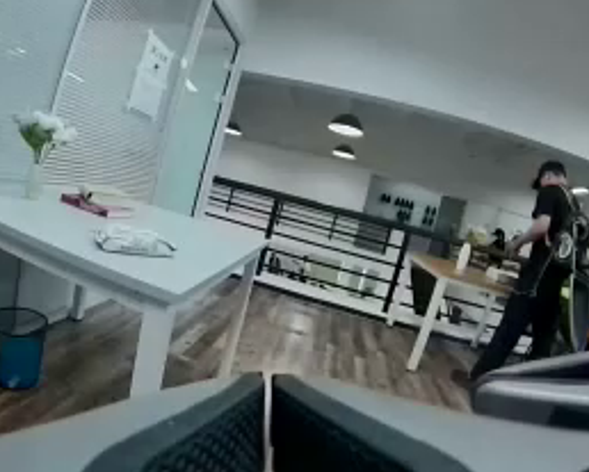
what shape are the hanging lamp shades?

dome-shaped

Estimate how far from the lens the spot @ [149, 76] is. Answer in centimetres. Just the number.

192

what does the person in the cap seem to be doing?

they seem to be handling things on a wooden-topped table while wearing some gear on their back.

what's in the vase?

white flowers

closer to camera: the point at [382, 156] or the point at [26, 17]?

point at [26, 17]

